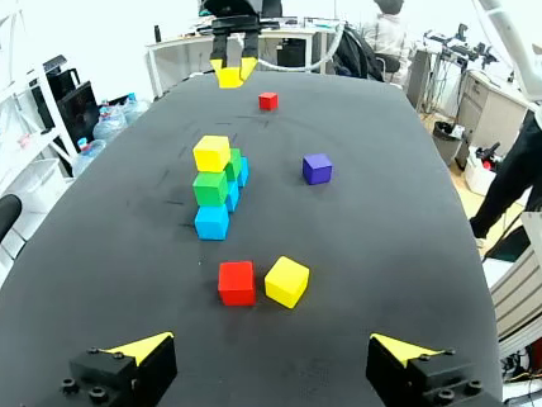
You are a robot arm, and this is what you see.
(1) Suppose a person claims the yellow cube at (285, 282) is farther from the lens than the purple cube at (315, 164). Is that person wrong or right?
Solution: wrong
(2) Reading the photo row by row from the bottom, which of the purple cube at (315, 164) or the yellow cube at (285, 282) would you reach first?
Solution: the yellow cube
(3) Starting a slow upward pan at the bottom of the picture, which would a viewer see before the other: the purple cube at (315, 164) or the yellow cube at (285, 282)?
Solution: the yellow cube
